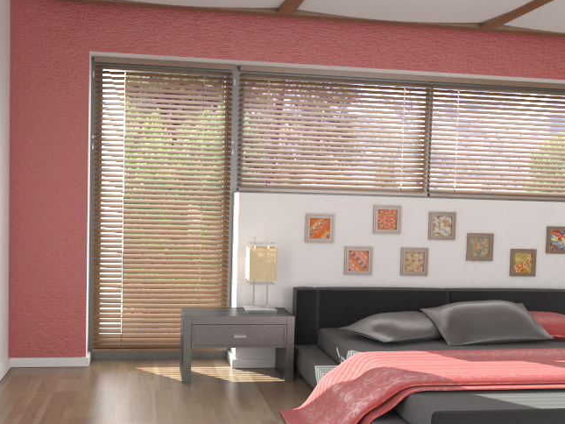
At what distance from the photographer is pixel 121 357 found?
5.46 metres

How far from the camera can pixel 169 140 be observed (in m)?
5.48

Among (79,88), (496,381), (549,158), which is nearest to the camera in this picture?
(496,381)

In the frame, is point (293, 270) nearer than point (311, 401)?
No

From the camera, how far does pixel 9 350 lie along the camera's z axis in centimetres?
512

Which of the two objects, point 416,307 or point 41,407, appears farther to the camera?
point 416,307

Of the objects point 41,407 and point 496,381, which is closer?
point 496,381

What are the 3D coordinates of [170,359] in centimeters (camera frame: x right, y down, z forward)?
(-80, 105, 550)

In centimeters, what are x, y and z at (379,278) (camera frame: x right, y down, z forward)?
(69, 47, 546)

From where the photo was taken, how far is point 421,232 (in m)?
5.50

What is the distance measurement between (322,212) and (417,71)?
4.05ft

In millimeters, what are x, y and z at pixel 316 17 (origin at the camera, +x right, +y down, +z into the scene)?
(224, -1276, 5168)

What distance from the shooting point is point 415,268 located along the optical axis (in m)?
5.50

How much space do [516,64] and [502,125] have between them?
48 cm

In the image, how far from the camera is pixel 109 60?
5.36m

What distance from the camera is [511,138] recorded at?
5.90 meters

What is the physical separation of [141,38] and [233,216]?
4.48 feet

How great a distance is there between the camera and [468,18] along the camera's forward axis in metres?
5.13

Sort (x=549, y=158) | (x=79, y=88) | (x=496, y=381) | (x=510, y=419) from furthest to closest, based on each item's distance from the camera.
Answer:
1. (x=549, y=158)
2. (x=79, y=88)
3. (x=496, y=381)
4. (x=510, y=419)

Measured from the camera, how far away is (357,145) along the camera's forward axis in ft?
18.7

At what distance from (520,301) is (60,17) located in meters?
3.68

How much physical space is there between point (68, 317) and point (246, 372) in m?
1.25

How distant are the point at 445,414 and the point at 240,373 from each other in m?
2.21
